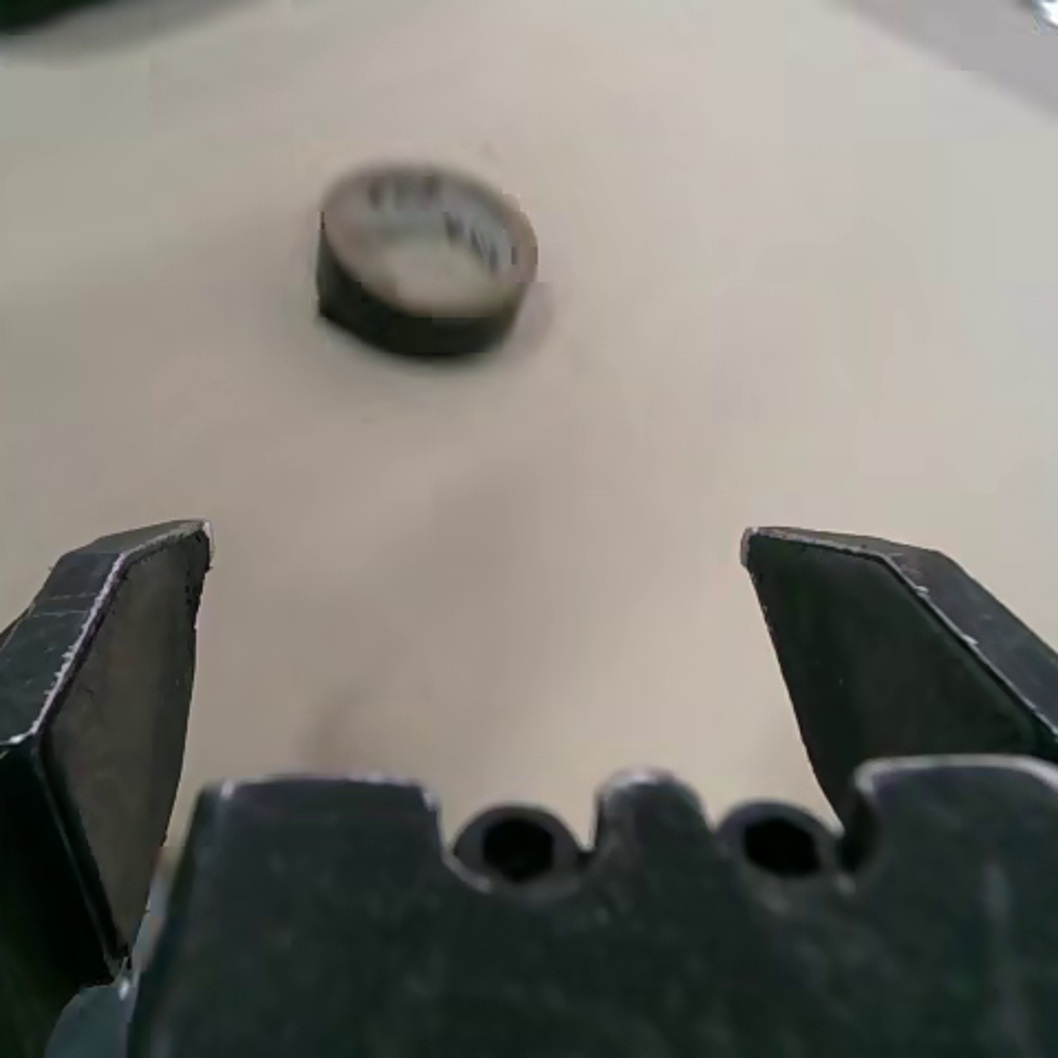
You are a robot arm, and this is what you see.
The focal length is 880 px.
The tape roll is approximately 5.1 cm in width.
